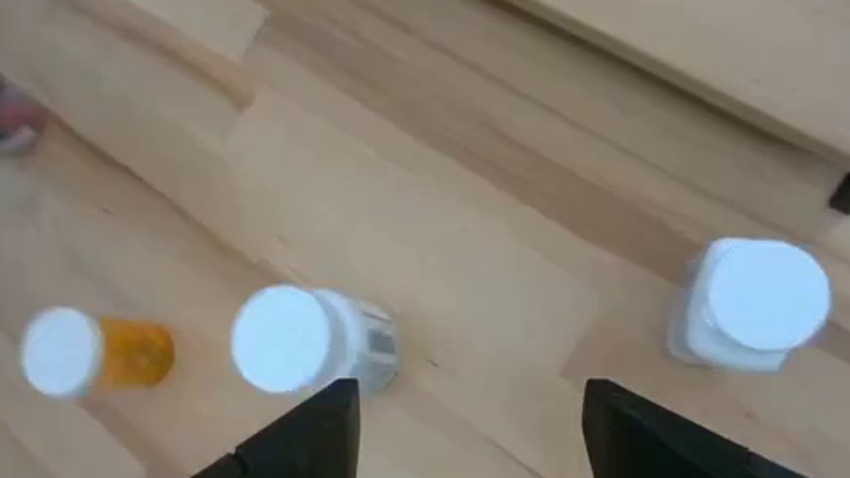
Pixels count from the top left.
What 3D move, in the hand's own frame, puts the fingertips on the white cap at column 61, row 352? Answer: left: 194 mm / down: 70 mm / forward: 167 mm
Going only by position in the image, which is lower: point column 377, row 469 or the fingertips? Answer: point column 377, row 469
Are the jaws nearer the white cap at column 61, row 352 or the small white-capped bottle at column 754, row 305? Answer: small white-capped bottle
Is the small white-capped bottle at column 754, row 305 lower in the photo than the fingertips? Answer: no
